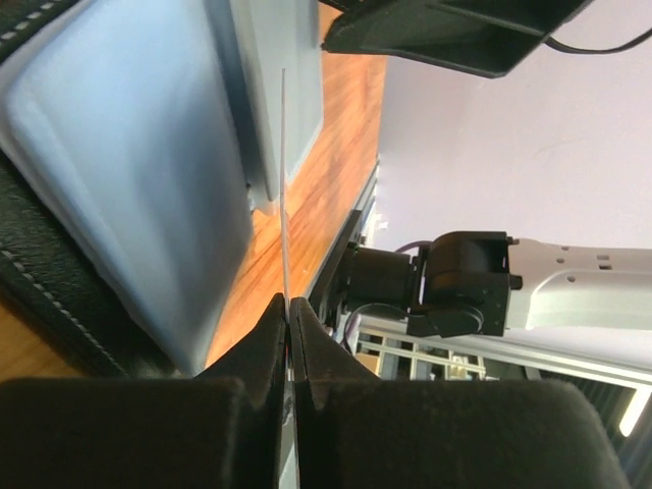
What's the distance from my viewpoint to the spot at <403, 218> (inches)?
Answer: I'd estimate 28.6 in.
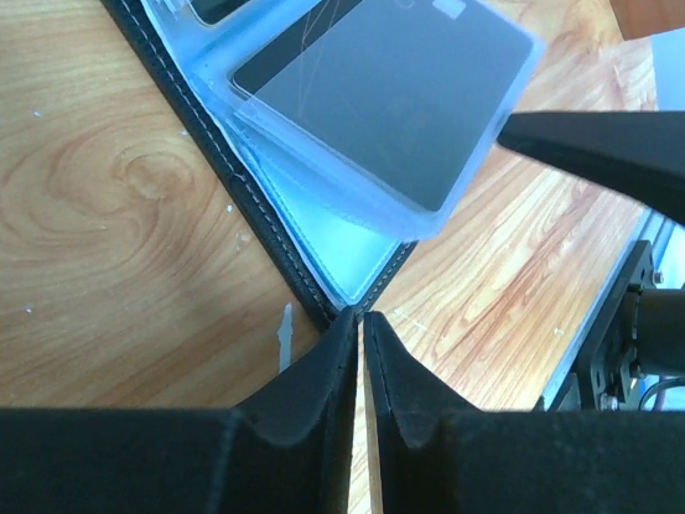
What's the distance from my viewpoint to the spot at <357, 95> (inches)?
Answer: I'd estimate 5.0 in.
